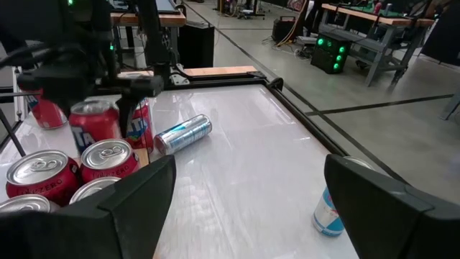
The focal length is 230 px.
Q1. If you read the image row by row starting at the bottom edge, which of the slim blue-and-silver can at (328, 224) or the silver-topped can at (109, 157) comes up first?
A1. the slim blue-and-silver can

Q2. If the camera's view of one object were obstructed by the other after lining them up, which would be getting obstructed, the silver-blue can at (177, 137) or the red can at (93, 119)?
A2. the silver-blue can

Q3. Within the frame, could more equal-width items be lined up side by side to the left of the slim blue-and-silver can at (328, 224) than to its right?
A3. yes

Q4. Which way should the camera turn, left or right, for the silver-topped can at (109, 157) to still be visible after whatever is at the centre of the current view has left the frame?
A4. left

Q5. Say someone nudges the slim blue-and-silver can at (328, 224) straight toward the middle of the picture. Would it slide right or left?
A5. left

